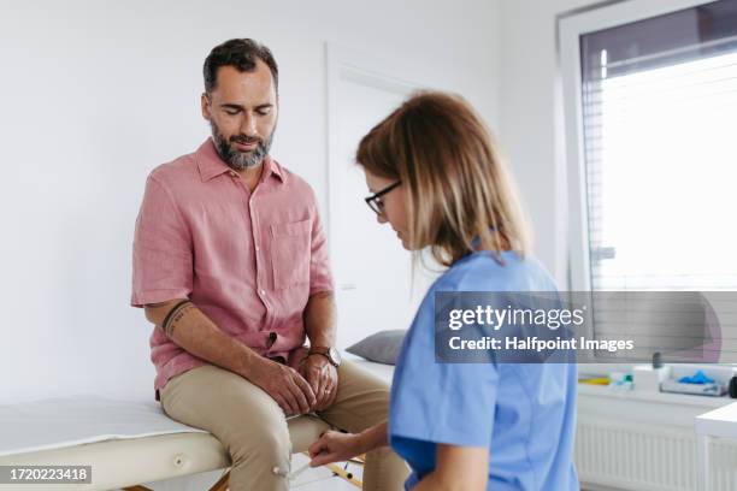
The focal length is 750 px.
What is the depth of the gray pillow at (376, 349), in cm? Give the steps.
Edges: (346, 348), (398, 356)
Real span ≈ 19.5 cm
Span in the image = √((398 − 346)² + (356 − 348)²) = 53 px
Depth = focal length × real span ÷ span in the image = 750 × 19.5 ÷ 53 = 275.9 cm
